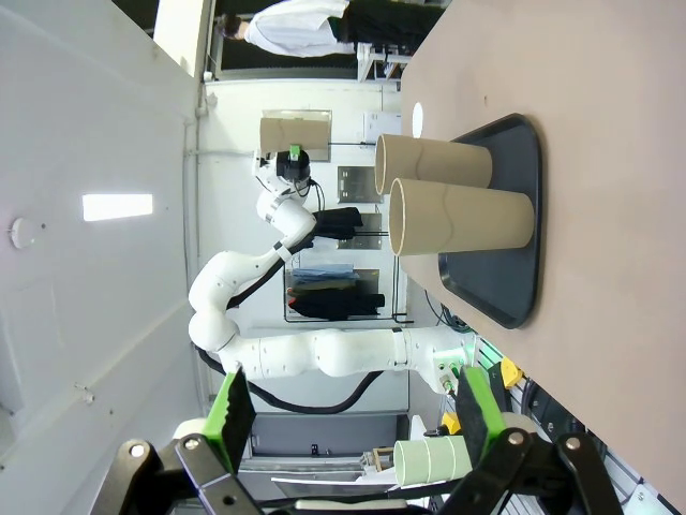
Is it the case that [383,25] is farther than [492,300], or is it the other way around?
[383,25]

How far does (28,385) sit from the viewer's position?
4.681ft

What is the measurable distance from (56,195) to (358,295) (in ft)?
9.664

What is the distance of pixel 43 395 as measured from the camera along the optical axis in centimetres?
153.8

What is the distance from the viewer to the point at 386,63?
3.054 metres

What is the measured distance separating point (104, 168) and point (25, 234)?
1.007 m

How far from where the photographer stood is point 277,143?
4.118m

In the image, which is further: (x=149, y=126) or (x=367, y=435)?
(x=367, y=435)

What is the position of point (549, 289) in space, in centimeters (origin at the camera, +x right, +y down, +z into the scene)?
(21.7, 2.2, 38.3)

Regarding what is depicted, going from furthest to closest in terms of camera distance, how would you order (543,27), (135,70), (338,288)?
1. (338,288)
2. (135,70)
3. (543,27)

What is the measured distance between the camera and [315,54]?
244.2 centimetres

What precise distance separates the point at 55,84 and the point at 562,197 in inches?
97.39

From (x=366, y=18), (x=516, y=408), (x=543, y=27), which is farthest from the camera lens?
(x=366, y=18)

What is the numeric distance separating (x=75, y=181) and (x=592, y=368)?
2.593 metres

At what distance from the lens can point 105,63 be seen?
2.090 meters

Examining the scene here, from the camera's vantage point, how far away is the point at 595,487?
0.235 feet

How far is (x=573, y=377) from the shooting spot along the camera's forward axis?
32.9 cm

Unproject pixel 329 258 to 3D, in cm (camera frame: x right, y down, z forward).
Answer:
(-20.5, -11.2, 419.4)

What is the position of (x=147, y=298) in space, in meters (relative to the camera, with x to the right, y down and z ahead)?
(-1.696, 0.255, 2.981)

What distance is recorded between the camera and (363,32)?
209.4 centimetres

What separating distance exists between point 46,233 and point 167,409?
210.1cm

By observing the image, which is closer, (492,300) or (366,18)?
(492,300)

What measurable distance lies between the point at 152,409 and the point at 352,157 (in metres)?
3.226
